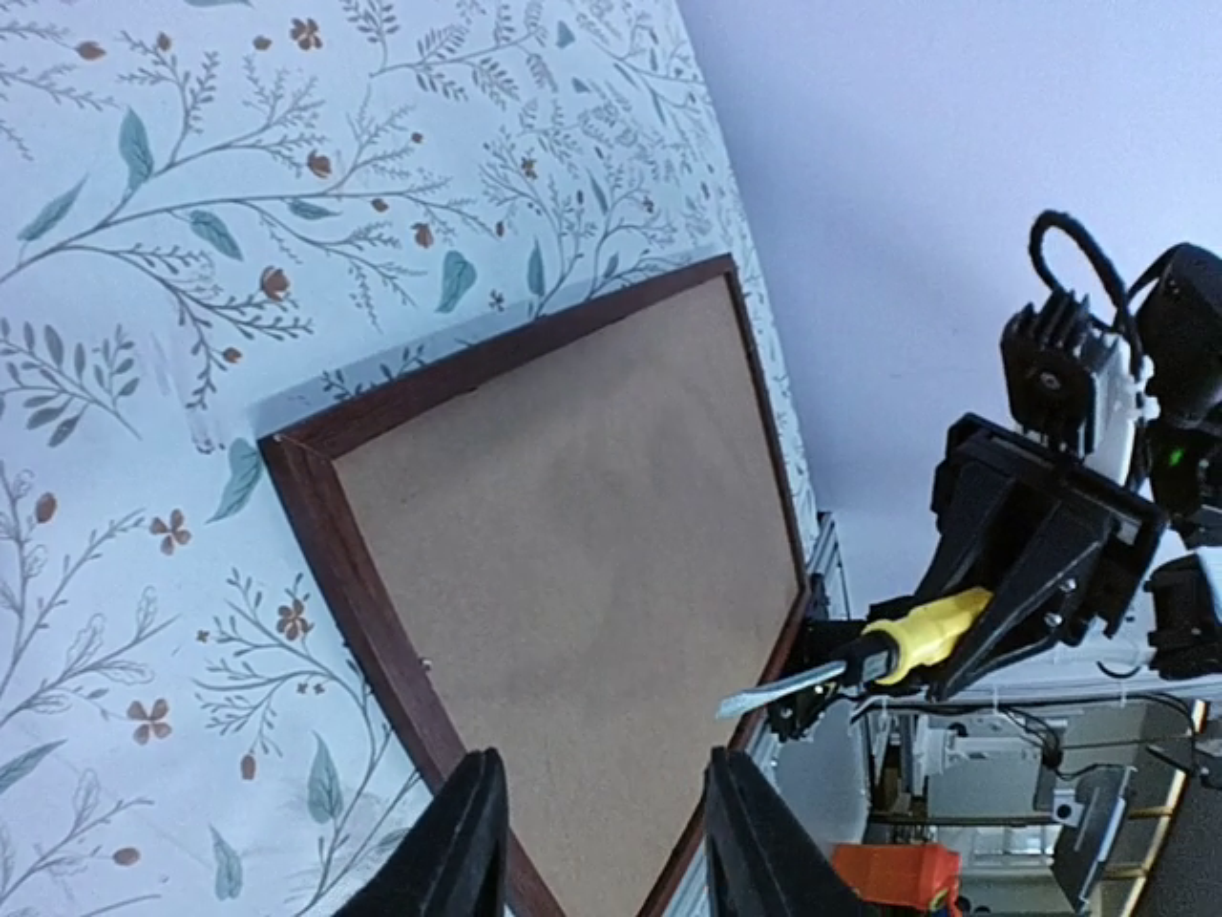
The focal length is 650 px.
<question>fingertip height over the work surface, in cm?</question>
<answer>13.2</answer>
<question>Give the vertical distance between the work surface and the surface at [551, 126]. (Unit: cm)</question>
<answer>0.0</answer>
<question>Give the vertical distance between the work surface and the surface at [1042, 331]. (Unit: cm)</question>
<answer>21.3</answer>
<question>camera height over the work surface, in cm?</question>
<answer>19.0</answer>
